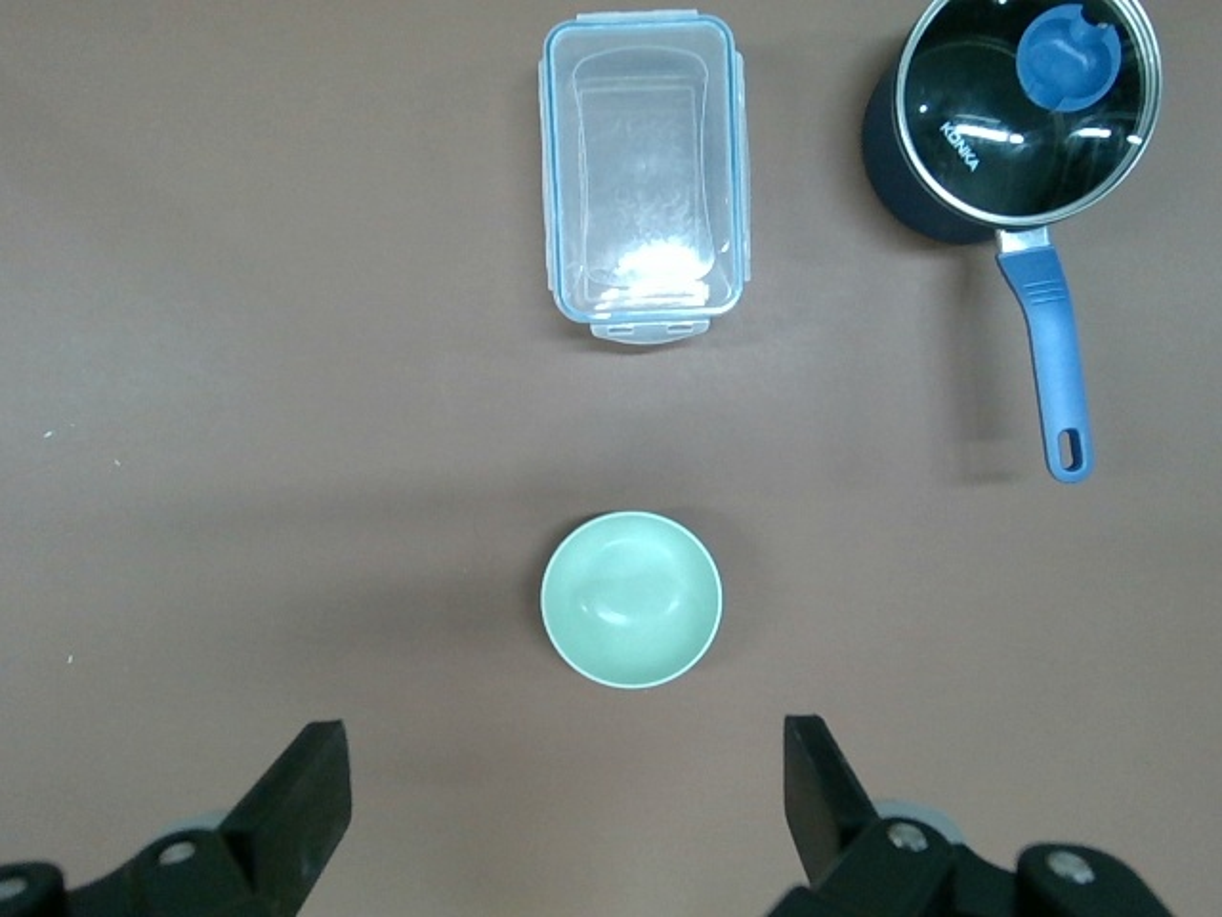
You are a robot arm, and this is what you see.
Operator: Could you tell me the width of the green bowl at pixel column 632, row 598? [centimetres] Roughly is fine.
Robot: 14 cm
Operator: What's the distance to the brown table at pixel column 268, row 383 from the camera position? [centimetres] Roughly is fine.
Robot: 58 cm
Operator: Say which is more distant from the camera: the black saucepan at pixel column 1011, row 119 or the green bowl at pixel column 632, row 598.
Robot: the green bowl
